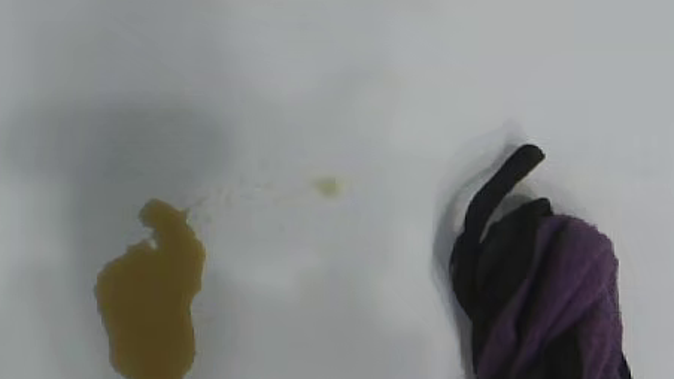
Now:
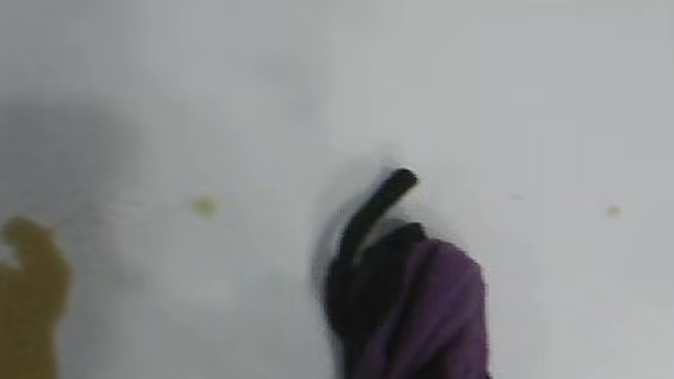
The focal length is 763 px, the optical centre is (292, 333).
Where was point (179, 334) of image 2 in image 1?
[307, 311]
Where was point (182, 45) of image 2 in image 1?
[309, 31]
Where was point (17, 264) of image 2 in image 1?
[156, 244]
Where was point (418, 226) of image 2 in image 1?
[545, 201]
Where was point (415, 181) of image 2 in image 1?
[541, 157]
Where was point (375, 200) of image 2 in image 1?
[500, 177]
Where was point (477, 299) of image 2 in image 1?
[609, 274]
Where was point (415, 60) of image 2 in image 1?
[544, 34]
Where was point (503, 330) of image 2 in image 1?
[635, 305]
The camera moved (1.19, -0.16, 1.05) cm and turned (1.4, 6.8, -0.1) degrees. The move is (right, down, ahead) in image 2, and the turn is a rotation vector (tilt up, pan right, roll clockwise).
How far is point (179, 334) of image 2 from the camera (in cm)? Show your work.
Same point in image 1: (307, 311)
Lens distortion: small
With the camera's turn undone = (307, 311) rotated by (-1.4, -6.8, 0.1) degrees = (216, 330)
Parallax in x = 216 − 179 = 37 px
Pixels from centre = 216 − 292 = -76 px
Depth = (focal length × move right − pixels from centre × move ahead) / parallax = (763 × 1.19 − (-76) × 1.05) / 37 = (907.97 − (-79.8)) / 37 = 987.77 / 37 = 26.7 cm
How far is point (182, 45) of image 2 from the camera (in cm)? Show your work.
Same point in image 1: (309, 31)
Lens distortion: small
With the camera's turn undone = (309, 31) rotated by (-1.4, -6.8, 0.1) degrees = (219, 51)
Parallax in x = 219 − 182 = 37 px
Pixels from centre = 219 − 292 = -73 px
Depth = (focal length × move right − pixels from centre × move ahead) / parallax = (763 × 1.19 − (-73) × 1.05) / 37 = (907.97 − (-76.65)) / 37 = 984.62 / 37 = 26.6 cm
